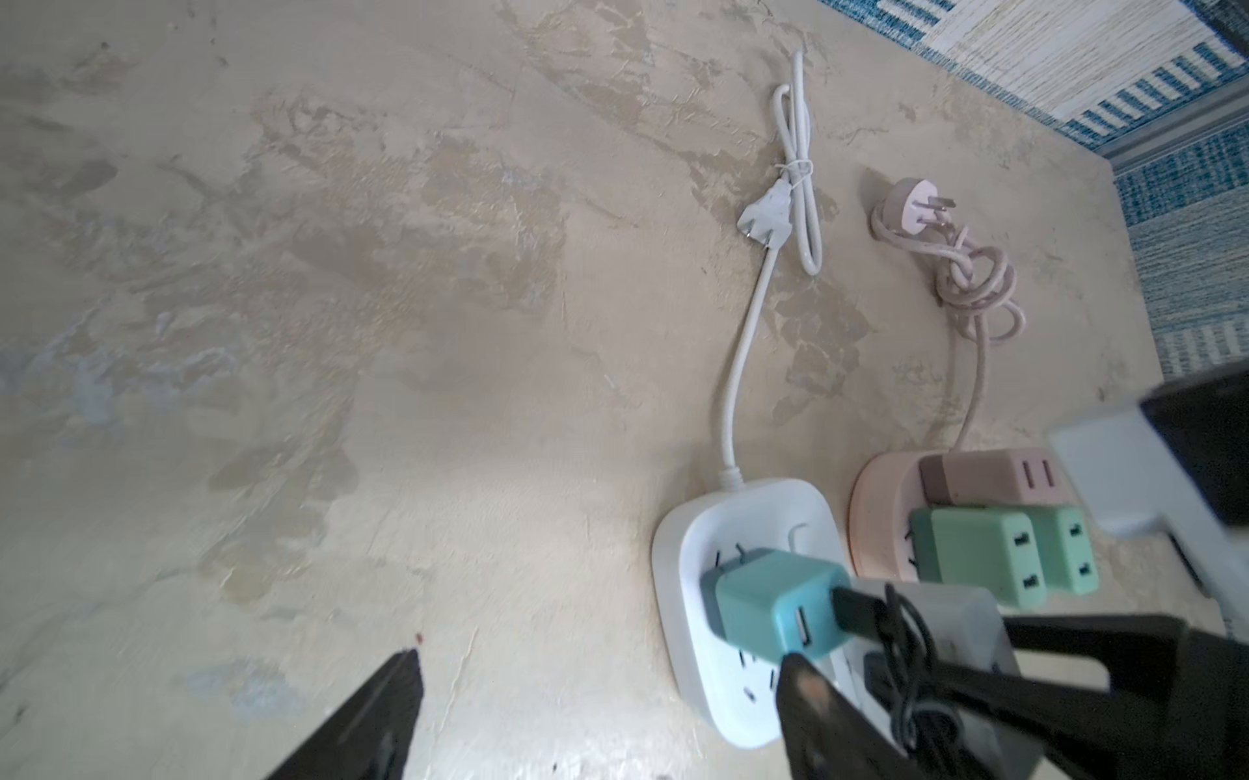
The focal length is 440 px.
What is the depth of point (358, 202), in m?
0.20
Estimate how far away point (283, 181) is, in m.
0.19
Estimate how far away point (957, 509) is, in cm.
23.4
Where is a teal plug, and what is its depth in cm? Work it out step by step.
Pixel: (769, 591)
Edges: (705, 604), (831, 608)
Size in pixels = √((831 - 705)² + (608 - 604)²) = 126 px
Physical size ≈ 4.9 cm
Depth = focal length · physical size / size in pixels = 440 · 4.9 / 126 = 17.1 cm
